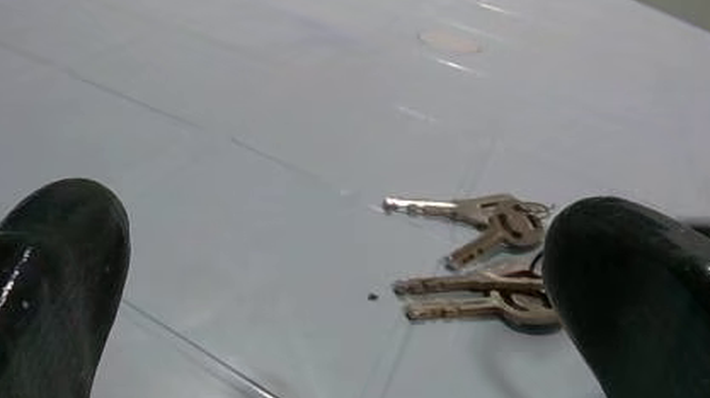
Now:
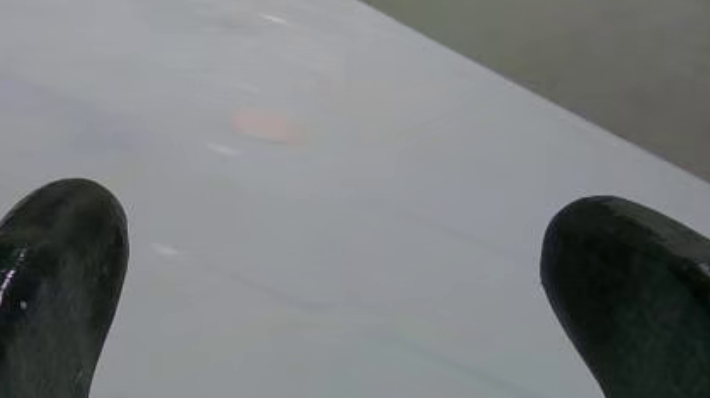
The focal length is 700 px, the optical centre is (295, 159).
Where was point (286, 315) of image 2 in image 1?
[440, 129]
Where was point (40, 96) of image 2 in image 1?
[277, 14]
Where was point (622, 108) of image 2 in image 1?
out of view
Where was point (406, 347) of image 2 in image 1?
[527, 154]
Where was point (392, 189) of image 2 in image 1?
[548, 80]
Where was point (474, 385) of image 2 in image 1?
[575, 175]
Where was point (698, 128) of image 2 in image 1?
out of view
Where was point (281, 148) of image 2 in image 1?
[459, 52]
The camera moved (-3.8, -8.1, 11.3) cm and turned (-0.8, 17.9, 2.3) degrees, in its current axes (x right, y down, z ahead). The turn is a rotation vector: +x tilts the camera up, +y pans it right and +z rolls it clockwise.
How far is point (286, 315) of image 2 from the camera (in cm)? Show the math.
In image 1: (440, 129)
Lens distortion: small
Corrected for the turn = (440, 129) rotated by (0.8, -17.9, -2.3) degrees = (218, 118)
Parallax in y = 118 - 315 = -197 px
Pixels from centre = 118 - 159 = -41 px
Depth = (focal length * move down - pixels from centre * move ahead) / parallax = (700 * (-8.1) - (-41) * 11.3) / (-197) = (-5670 - (-463.3)) / (-197) = -5206.7 / (-197) = 26.4 cm
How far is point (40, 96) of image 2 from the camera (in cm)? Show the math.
In image 1: (277, 14)
Lens distortion: small
Corrected for the turn = (277, 14) rotated by (0.8, -17.9, -2.3) degrees = (42, 0)
Parallax in y = 0 - 96 = -96 px
Pixels from centre = 0 - 159 = -159 px
Depth = (focal length * move down - pixels from centre * move ahead) / parallax = (700 * (-8.1) - (-159) * 11.3) / (-96) = (-5670 - (-1796.7)) / (-96) = -3873.3 / (-96) = 40.3 cm
